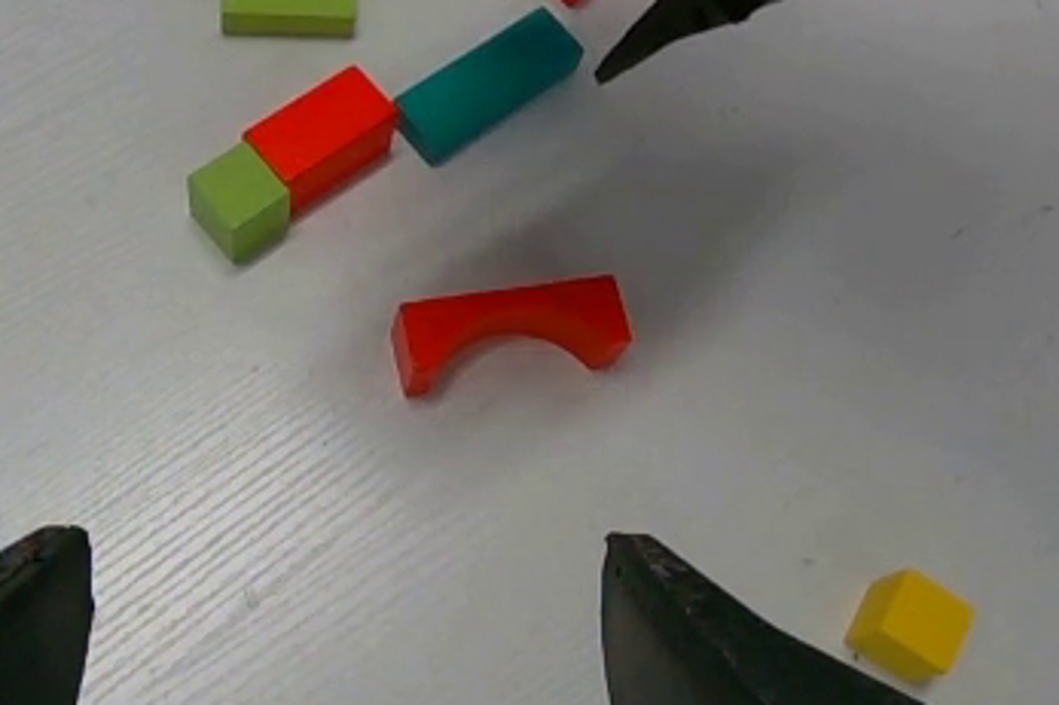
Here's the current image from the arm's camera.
(1) Which way sideways should the small green wooden cube located at [239, 199] move so that it sits halfway across the photo horizontally?
A) left
B) right
Solution: B) right
(2) The gripper's maximum opening is 5 centimeters. Is the small green wooden cube located at [239, 199] too wide to go between the fingers?
A) No
B) Yes
Solution: A) No
